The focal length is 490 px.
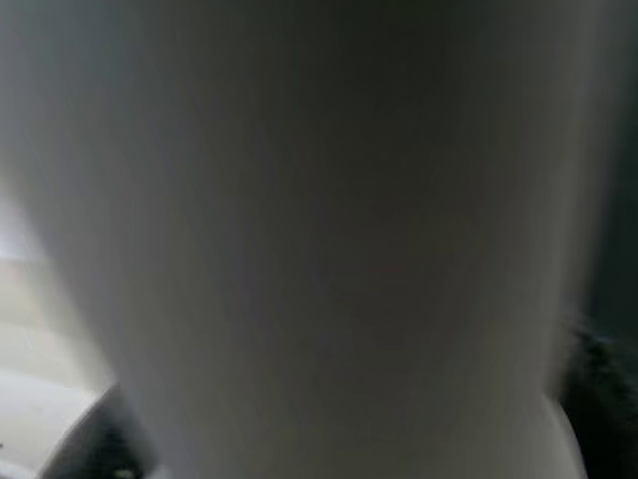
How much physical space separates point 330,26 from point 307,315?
29 millimetres

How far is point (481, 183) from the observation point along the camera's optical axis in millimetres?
50

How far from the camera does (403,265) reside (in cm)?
5.0

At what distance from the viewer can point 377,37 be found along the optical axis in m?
0.04

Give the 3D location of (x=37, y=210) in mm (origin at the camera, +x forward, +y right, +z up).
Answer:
(67, -38, 4)

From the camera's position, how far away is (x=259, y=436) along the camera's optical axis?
0.193ft

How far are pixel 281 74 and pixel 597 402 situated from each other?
59mm

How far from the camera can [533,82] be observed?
2.57 inches

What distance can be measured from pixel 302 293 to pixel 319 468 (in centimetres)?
2.3

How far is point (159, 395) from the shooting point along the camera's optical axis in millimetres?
63

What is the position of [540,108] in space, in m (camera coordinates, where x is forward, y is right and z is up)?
(0.070, 0.032, 0.019)

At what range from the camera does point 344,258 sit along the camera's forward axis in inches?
1.94

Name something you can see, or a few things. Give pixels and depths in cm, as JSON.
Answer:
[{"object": "leg", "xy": [353, 242], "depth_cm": 4.9}]

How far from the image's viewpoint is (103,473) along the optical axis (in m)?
0.06
